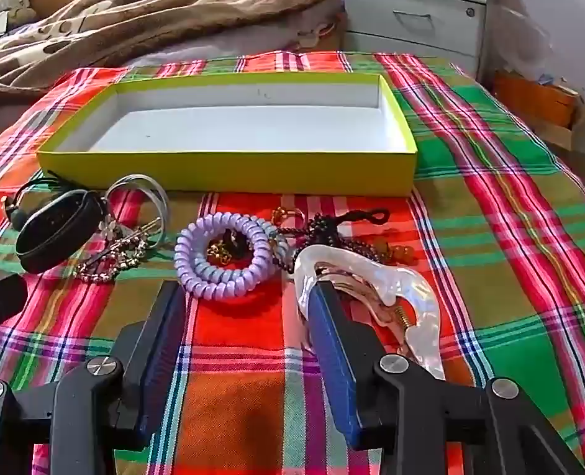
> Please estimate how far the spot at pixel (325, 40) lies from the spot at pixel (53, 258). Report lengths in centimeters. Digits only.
97.1
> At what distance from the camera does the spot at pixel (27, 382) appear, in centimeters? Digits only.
14.2
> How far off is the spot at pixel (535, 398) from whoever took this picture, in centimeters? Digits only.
14.0
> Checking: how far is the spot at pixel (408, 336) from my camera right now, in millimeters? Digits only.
135
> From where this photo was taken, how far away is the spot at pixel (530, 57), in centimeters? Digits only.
93.2
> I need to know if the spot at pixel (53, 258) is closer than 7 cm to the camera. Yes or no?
No.
